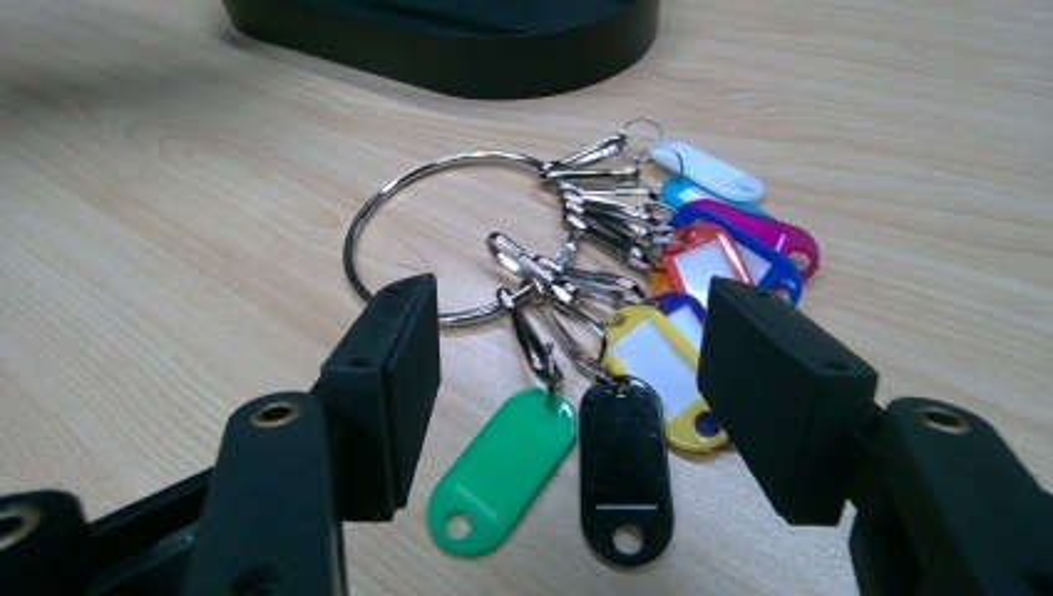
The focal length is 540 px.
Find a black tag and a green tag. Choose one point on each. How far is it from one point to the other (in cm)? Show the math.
Black tag: at (627, 497), depth ≈ 12.6 cm
Green tag: at (497, 475), depth ≈ 13.3 cm
Difference across the image ≈ 3.1 cm
Depth difference = 13.3 − 12.6 = 0.7 cm
Total distance = √(difference across the image² + depth difference²) = √(3.1² + 0.7²) = 3.2 cm
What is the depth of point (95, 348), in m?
0.175
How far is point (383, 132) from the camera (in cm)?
24.4
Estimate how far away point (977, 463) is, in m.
0.060
